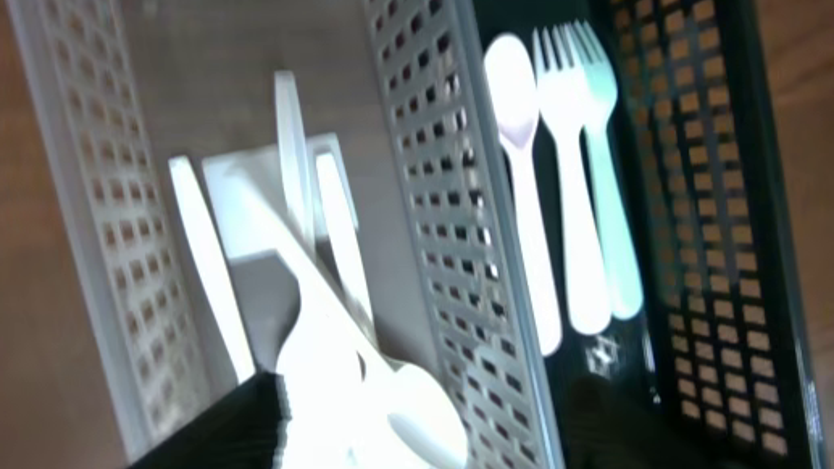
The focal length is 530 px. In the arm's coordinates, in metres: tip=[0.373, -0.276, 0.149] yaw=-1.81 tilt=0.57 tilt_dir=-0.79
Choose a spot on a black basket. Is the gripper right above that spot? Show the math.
Black basket: at (707, 200)
Spot straight below the gripper: (312, 294)
Error right in the image ≈ 0.167 m
Error up in the image ≈ 0.045 m
Image right, in the arm's axes = (cos(yaw), sin(yaw)) = (cos(-1.81), sin(-1.81)) = (-0.237, -0.972)
Image up, in the arm's axes = (-sin(yaw), cos(yaw)) = (0.972, -0.237)
Move = error right × image right + error up × image up = 0.167 × (-0.237, -0.972) + 0.045 × (0.972, -0.237) = (0.004, -0.173) m
Goal = tip + move = (0.373, -0.276) + (0.004, -0.173) = (0.377, -0.449) m
Length of the move = √(0.004² + (-0.173)²) = 0.173 m
Lined up (within 0.02 m)? 0.173 ≥ 0.02, so no
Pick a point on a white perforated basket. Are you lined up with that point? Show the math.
White perforated basket: at (70, 166)
Spot straight below the gripper: (312, 294)
Error right in the image ≈ -0.074 m
Error up in the image ≈ 0.047 m
Image right, in the arm's axes = (cos(yaw), sin(yaw)) = (cos(-1.81), sin(-1.81)) = (-0.237, -0.972)
Image up, in the arm's axes = (-sin(yaw), cos(yaw)) = (0.972, -0.237)
Move = error right × image right + error up × image up = -0.074 × (-0.237, -0.972) + 0.047 × (0.972, -0.237) = (0.063, 0.061) m
Goal = tip + move = (0.373, -0.276) + (0.063, 0.061) = (0.436, -0.215) m
Length of the move = √(0.063² + 0.061²) = 0.088 m
Lined up (within 0.02 m)? 0.088 ≥ 0.02, so no
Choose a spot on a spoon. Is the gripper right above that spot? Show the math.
Spoon: at (512, 91)
Spot straight below the gripper: (312, 294)
Error right in the image ≈ 0.088 m
Error up in the image ≈ 0.096 m
Image right, in the arm's axes = (cos(yaw), sin(yaw)) = (cos(-1.81), sin(-1.81)) = (-0.237, -0.972)
Image up, in the arm's axes = (-sin(yaw), cos(yaw)) = (0.972, -0.237)
Move = error right × image right + error up × image up = 0.088 × (-0.237, -0.972) + 0.096 × (0.972, -0.237) = (0.072, -0.108) m
Goal = tip + move = (0.373, -0.276) + (0.072, -0.108) = (0.445, -0.384) m
Length of the move = √(0.072² + (-0.108)²) = 0.130 m
Lined up (within 0.02 m)? 0.130 ≥ 0.02, so no
